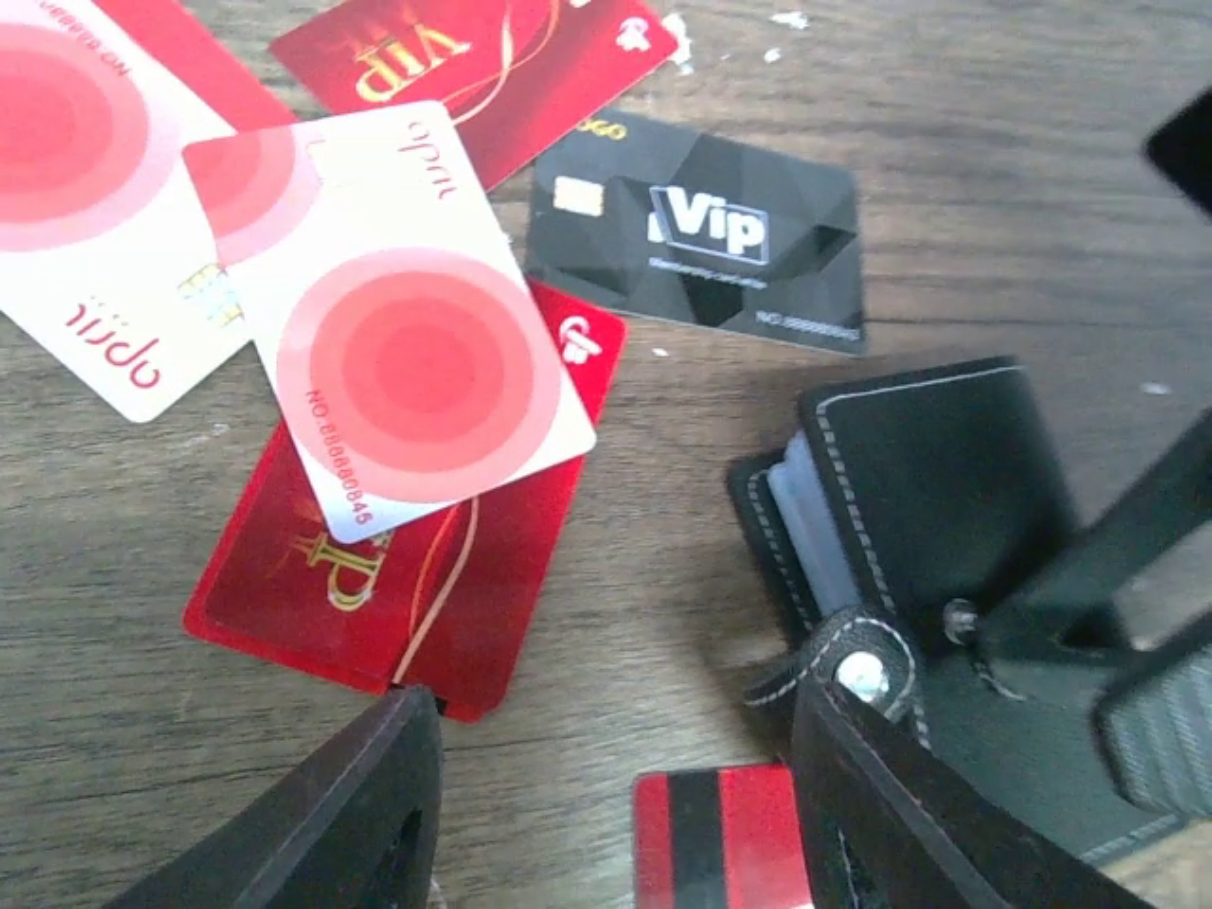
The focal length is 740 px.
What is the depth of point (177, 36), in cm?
15.0
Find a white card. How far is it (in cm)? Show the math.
Location: (423, 387)
Opposite edges: (258, 351), (510, 252)
Span in the image = sqrt((510 - 258)**2 + (351 - 252)**2) = 271 px
Physical span ~ 5.4 cm
Depth = focal length * physical span / span in the image = 740 * 5.4 / 271 = 14.7 cm
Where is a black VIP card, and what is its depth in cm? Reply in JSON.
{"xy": [658, 218], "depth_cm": 17.4}
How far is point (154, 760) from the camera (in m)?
0.12
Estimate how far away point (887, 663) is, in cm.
13.2
